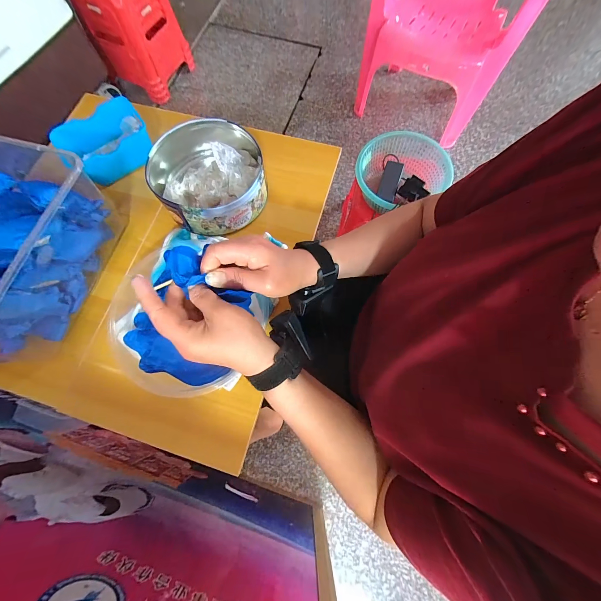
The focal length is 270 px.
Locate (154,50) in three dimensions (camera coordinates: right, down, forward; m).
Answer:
(-0.565, -0.970, 1.036)

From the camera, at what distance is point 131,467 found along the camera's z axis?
61.5 centimetres

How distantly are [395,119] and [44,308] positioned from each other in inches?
51.47

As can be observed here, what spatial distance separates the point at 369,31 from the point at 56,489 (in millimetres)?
1427

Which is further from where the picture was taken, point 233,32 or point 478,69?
point 233,32

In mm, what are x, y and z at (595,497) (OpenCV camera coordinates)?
(149, 99, 135)

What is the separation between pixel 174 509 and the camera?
0.525 m

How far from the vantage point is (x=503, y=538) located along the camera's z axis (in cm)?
15.9

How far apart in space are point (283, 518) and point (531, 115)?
64.69 inches

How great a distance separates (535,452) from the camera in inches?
6.35

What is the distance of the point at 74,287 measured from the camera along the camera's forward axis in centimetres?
41.4

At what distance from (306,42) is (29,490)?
5.760 ft

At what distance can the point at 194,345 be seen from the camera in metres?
0.256

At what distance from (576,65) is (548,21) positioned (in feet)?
0.752

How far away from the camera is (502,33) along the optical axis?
814 millimetres

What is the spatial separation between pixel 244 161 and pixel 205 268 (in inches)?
10.63

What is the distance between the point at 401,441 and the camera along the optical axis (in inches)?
9.42

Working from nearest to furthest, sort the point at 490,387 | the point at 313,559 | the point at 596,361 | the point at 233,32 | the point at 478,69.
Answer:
the point at 596,361 < the point at 490,387 < the point at 313,559 < the point at 478,69 < the point at 233,32

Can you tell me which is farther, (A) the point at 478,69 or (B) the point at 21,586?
(A) the point at 478,69

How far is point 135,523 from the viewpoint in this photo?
45.5 centimetres

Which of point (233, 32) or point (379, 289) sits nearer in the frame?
point (379, 289)

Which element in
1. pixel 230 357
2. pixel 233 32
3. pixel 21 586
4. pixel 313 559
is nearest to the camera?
pixel 230 357

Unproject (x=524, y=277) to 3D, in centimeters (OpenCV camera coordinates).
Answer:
(16.6, -1.7, 19.8)
